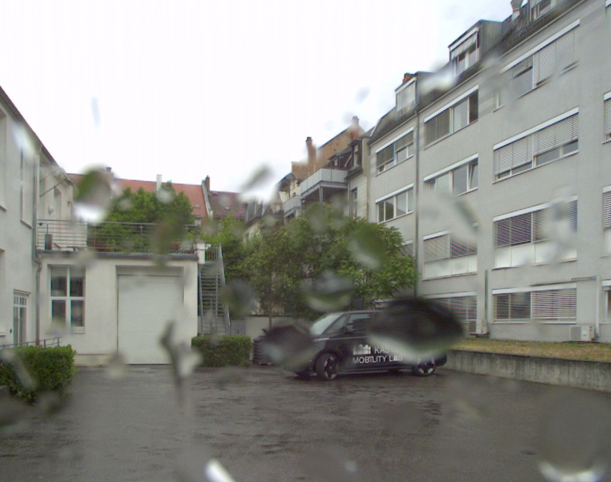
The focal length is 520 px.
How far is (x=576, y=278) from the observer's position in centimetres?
1909

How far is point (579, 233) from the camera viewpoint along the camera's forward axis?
19384mm

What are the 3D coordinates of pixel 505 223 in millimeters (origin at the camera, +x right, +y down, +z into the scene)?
(8562, -605, 23798)

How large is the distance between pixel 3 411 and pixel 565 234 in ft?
62.6

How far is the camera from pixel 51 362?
27.8 feet

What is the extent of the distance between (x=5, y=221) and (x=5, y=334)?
327cm

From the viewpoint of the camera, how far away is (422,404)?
30.8 feet

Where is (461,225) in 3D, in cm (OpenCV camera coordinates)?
(721, -56, 2547)

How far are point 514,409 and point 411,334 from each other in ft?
19.1

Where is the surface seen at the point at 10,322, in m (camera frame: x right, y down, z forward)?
(-8.90, 2.40, 14.83)

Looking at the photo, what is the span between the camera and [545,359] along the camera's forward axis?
42.5ft

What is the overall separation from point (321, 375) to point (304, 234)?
13874 millimetres

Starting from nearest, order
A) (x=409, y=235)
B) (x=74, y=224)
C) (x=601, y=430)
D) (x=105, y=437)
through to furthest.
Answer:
1. (x=601, y=430)
2. (x=105, y=437)
3. (x=74, y=224)
4. (x=409, y=235)

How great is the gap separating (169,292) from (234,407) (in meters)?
12.0

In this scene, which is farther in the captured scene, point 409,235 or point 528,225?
point 409,235

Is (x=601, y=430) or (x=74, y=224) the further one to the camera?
(x=74, y=224)

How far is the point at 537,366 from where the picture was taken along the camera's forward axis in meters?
13.1

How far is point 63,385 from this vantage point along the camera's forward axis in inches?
350

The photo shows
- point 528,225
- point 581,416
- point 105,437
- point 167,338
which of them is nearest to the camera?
point 581,416

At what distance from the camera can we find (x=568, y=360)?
12.3 meters

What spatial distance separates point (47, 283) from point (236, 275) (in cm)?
1369

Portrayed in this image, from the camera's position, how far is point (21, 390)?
9455mm
